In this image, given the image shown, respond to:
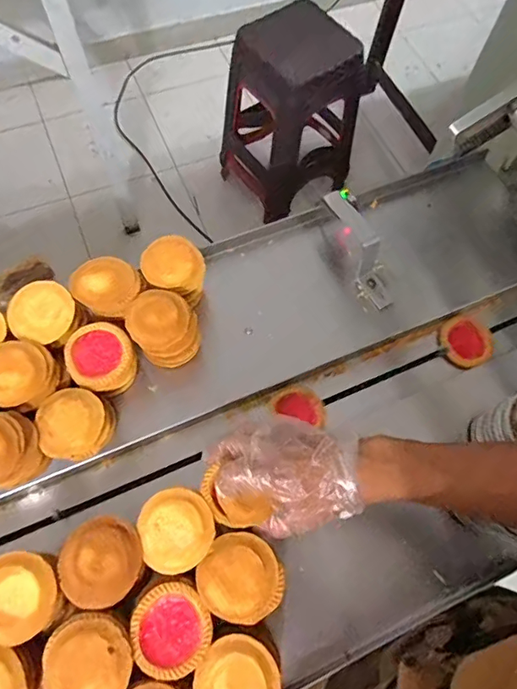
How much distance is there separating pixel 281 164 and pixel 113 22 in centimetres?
86.7

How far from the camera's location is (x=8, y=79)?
1.777 metres

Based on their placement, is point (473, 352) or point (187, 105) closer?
point (473, 352)

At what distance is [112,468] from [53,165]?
1.444 metres

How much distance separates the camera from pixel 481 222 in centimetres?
82.8

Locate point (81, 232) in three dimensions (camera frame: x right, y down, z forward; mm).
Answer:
(-589, -373, 1595)

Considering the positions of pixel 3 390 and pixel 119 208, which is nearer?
pixel 3 390

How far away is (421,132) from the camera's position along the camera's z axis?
1.714m

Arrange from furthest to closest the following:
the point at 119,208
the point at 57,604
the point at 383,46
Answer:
the point at 383,46 > the point at 119,208 > the point at 57,604

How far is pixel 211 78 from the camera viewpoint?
1.973 m

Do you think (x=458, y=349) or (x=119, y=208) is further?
(x=119, y=208)

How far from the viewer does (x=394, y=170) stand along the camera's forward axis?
6.221ft

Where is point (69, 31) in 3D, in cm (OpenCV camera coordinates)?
(-39.7, -65.8, 100.3)

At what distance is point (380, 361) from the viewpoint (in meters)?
0.632

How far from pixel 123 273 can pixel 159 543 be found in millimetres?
296

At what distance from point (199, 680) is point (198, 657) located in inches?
0.65

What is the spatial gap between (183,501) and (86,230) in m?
1.351

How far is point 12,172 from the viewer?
162.9 centimetres

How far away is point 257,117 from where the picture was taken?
146.2 centimetres

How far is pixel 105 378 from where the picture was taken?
52.6cm

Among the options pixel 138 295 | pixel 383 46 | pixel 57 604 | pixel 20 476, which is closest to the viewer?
pixel 57 604

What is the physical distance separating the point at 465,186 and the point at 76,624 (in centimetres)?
82.4

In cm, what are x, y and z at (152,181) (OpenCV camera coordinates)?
(-37.1, -57.3, 167.5)
